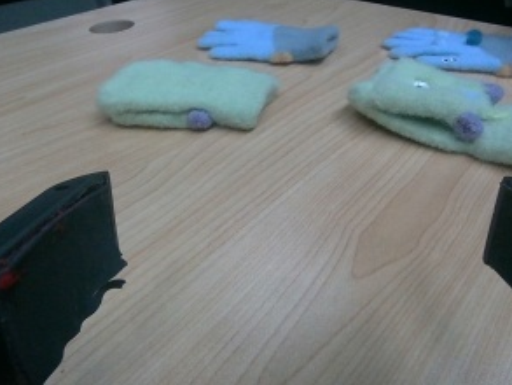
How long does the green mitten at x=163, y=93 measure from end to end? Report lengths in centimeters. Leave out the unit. 11.1
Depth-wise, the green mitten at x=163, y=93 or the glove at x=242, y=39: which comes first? green mitten
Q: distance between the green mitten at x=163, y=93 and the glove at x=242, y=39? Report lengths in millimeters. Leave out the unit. 137
